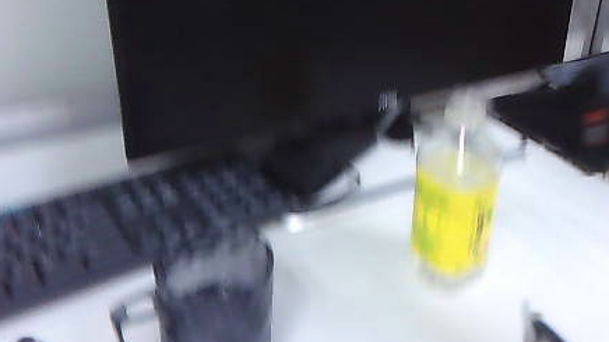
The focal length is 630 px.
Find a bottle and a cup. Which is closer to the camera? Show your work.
Bottle: pixel (458, 155), depth ~ 49.0 cm
Cup: pixel (210, 302), depth ~ 37.7 cm
Depths: 37.7 < 49.0
Answer: cup
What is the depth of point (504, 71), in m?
0.75
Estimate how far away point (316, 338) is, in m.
0.48
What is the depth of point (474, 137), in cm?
48.6
